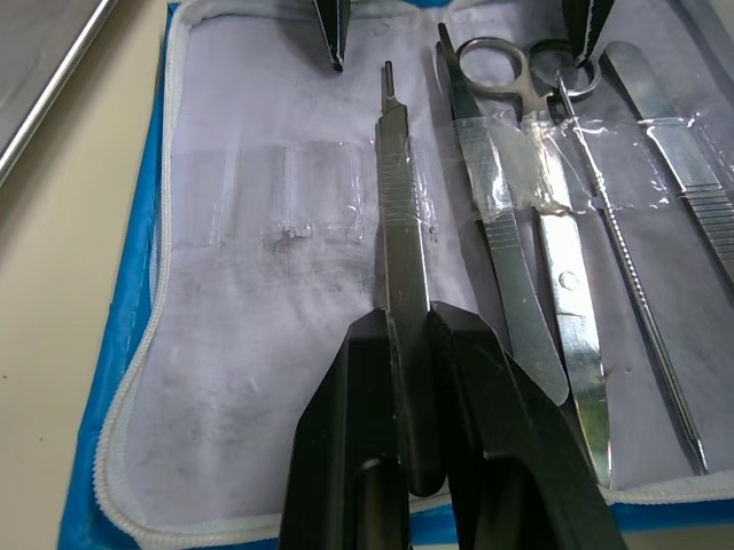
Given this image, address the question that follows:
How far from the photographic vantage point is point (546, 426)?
0.061 metres

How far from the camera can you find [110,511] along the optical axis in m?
0.088

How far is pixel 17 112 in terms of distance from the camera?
0.130 meters

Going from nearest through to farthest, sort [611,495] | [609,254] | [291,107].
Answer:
[611,495] → [609,254] → [291,107]

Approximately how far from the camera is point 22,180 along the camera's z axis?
0.134 m

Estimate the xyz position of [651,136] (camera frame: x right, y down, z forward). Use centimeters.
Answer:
(7.8, -3.8, 12.3)

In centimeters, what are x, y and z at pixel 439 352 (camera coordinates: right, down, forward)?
(1.3, 1.4, 8.2)

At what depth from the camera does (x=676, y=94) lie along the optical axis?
0.128 metres

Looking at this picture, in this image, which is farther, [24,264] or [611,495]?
[24,264]

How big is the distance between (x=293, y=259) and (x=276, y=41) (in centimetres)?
8.1

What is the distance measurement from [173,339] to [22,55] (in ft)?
0.440

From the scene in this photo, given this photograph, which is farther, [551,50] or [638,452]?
[551,50]

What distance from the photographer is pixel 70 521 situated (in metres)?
0.088

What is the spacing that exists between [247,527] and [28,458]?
5.4cm

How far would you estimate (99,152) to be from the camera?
5.34 inches

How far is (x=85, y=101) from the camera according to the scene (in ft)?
0.478

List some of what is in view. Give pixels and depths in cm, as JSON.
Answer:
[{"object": "flat ridged handle", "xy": [401, 258], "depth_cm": 10.6}]

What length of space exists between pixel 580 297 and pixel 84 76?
0.555 feet
